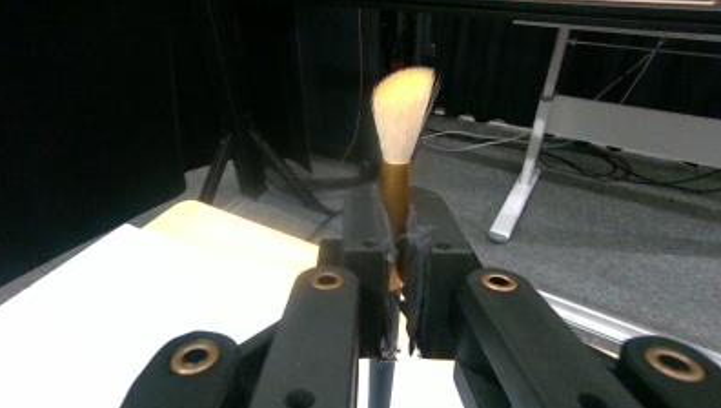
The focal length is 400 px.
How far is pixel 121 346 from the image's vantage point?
369 mm

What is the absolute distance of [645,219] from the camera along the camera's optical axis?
1449mm

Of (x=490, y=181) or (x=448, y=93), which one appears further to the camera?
(x=448, y=93)

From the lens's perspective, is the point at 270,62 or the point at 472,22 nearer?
the point at 270,62

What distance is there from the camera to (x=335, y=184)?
5.208ft

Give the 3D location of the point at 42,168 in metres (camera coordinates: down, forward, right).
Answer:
(-0.091, 0.990, -0.817)

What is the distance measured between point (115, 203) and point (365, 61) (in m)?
0.897

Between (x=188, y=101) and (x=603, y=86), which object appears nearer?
(x=188, y=101)

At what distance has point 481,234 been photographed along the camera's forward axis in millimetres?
1415

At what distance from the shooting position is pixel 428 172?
1738 millimetres

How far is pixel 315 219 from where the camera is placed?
4.901ft

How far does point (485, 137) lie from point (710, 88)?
821 mm

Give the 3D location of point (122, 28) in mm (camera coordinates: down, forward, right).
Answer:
(-476, 1047, -644)

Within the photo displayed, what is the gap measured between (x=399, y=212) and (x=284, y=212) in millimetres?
1470

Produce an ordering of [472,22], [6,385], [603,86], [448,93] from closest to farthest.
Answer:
[6,385]
[603,86]
[472,22]
[448,93]

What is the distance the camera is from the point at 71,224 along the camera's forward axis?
3.654ft

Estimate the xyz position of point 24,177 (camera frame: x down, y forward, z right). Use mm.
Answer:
(-66, 963, -842)

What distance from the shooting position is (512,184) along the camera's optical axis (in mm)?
1644

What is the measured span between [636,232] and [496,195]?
482 millimetres

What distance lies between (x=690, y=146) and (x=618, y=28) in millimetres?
789

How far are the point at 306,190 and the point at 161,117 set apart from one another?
55.0cm

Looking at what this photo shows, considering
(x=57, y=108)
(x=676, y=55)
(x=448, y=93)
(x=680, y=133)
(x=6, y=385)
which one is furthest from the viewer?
(x=448, y=93)

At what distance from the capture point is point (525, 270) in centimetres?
127.5
